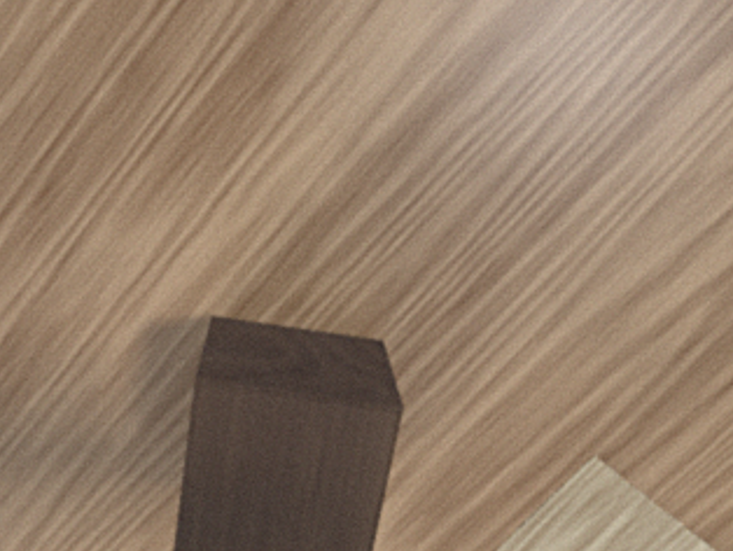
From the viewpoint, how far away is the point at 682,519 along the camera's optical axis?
0.744 ft

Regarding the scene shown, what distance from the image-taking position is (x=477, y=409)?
21.4 cm

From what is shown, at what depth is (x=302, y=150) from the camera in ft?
0.637

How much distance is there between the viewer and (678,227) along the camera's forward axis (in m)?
0.206

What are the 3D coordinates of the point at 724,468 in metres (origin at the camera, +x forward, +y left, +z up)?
(0.224, -0.086, -0.047)

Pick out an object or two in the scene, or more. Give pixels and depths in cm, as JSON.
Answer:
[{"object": "block", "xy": [288, 449], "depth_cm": 16.9}]

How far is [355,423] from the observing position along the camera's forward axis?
0.168 meters

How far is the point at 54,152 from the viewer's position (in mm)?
189

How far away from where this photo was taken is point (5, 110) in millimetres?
186

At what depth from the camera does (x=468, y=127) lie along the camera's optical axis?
0.643 feet
